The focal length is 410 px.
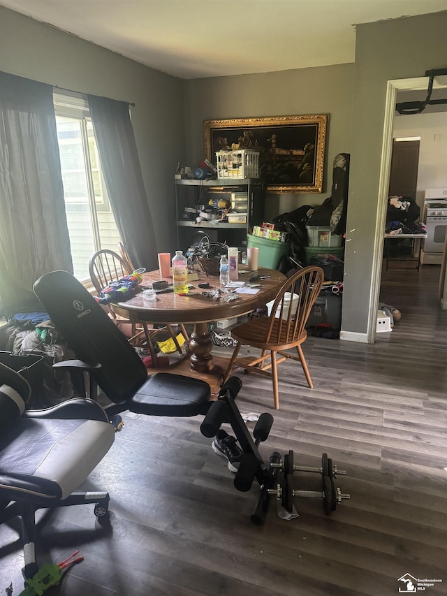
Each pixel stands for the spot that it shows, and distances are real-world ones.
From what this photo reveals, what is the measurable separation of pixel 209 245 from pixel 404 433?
1.90 meters

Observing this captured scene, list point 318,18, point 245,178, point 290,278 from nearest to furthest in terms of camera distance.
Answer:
point 290,278
point 318,18
point 245,178

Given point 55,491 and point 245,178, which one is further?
point 245,178

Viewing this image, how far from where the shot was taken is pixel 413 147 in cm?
723

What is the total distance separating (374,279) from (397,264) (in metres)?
3.58

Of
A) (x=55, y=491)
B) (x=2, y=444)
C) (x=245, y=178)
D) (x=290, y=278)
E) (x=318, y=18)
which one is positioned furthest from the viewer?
(x=245, y=178)

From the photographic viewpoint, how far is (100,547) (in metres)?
1.67

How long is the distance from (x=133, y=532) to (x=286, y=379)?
1.57 meters

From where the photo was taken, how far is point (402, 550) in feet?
5.32

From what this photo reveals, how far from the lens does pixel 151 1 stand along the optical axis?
2611 mm

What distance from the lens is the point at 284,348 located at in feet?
8.48

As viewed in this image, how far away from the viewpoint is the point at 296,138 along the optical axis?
14.4 ft

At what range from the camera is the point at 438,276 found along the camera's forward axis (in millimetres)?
6117

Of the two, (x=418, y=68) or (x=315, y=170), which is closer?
(x=418, y=68)

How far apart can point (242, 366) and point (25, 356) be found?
1368 millimetres

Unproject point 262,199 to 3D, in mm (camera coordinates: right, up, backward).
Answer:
(423, 1075, -4516)

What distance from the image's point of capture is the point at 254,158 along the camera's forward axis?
4.29 m

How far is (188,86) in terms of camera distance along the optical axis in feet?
15.4

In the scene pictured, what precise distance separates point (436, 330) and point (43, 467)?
3628 millimetres

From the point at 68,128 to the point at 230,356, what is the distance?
2350 mm

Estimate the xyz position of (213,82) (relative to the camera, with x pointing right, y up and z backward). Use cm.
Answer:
(-11, 238, -457)

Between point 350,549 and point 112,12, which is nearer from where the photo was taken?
point 350,549

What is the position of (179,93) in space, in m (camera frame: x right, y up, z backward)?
(-0.49, 2.30, -4.66)
